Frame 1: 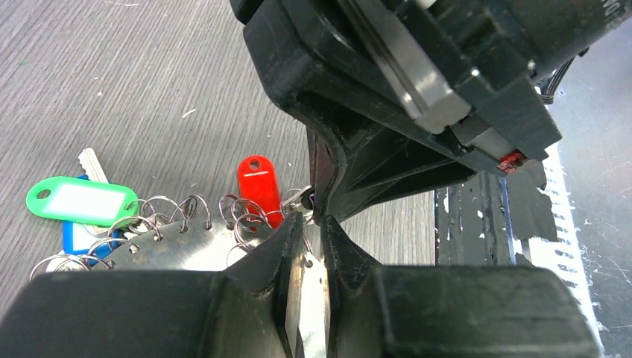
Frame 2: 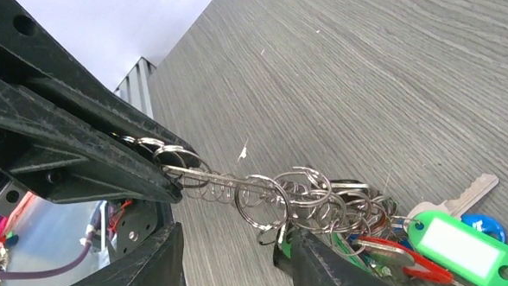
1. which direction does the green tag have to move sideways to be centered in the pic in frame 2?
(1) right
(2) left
(2)
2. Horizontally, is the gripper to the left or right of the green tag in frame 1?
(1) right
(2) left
(1)
